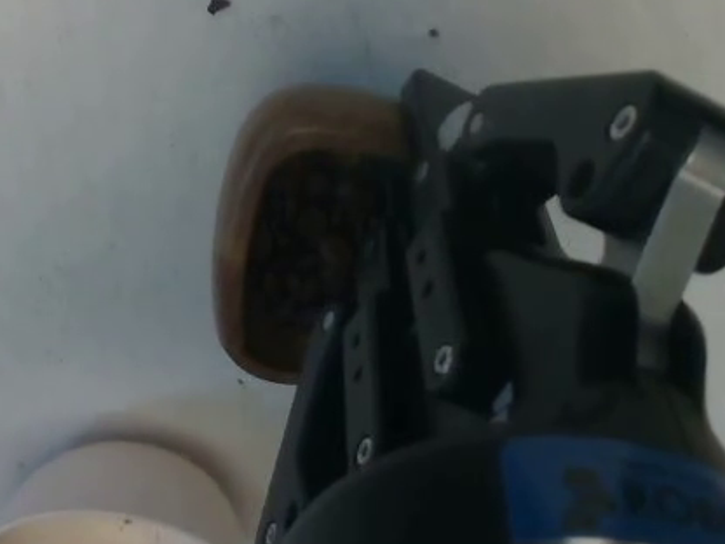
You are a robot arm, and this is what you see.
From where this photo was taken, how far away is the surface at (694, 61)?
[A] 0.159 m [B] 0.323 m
[B] 0.323 m
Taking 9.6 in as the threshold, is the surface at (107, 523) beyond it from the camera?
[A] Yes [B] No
[A] Yes
